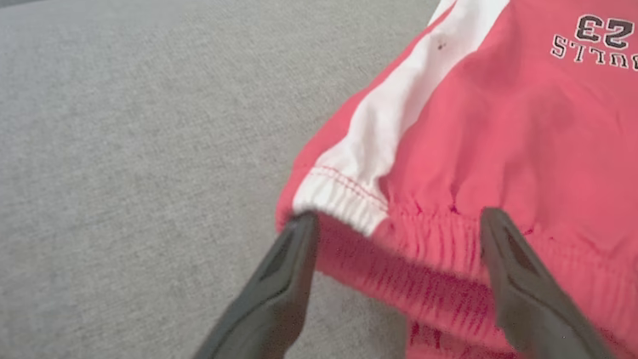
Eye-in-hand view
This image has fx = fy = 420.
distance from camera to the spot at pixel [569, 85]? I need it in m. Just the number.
0.199
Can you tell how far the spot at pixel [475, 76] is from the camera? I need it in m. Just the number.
0.180
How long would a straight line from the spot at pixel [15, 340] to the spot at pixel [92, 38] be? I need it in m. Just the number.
0.168
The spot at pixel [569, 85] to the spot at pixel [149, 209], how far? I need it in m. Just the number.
0.204
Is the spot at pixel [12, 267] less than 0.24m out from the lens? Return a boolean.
True
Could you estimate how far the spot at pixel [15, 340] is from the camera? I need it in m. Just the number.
0.134
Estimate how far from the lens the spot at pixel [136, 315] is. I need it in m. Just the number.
0.138
